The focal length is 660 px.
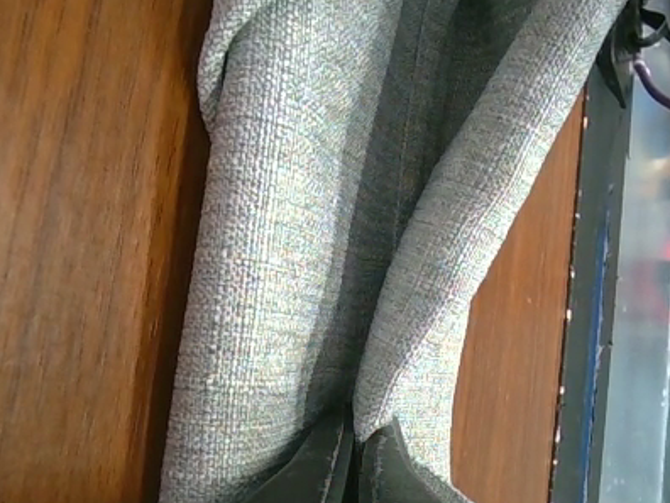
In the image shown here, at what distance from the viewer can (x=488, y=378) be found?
0.245 meters

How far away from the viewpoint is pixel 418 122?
16.3cm

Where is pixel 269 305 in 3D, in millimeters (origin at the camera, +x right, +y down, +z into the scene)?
(-11, 9, 114)

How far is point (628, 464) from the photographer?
1.723 feet

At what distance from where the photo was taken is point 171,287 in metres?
0.113

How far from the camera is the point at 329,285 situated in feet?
0.433

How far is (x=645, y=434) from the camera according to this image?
621 mm

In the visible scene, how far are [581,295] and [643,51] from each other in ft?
0.916

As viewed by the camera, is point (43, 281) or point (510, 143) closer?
point (43, 281)

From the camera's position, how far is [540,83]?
0.409 feet

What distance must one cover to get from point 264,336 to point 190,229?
23 mm

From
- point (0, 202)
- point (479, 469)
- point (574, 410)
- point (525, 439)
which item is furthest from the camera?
point (574, 410)

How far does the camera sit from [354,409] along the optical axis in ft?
0.422

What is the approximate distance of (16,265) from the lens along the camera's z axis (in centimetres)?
9.1

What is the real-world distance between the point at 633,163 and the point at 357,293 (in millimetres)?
447

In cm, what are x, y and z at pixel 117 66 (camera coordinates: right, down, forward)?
(-3.2, -2.7, 10.5)

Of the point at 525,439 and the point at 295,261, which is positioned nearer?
the point at 295,261

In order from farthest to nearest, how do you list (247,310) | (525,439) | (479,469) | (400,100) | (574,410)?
(574,410)
(525,439)
(479,469)
(400,100)
(247,310)

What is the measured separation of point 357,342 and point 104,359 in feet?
0.196

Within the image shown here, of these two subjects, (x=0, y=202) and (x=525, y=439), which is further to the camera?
(x=525, y=439)

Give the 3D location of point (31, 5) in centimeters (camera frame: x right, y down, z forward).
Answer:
(-4.0, -3.2, 9.4)

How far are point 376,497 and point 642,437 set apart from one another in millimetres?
600

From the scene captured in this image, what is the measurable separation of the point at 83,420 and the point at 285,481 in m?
0.031
